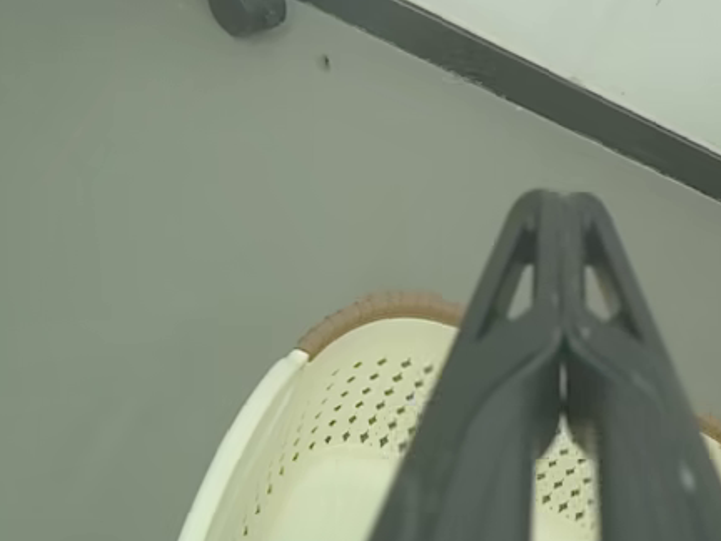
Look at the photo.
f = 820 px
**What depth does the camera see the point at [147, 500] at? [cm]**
50.9 centimetres

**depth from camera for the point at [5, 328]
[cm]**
53.9 centimetres

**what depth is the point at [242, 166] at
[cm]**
64.2 centimetres

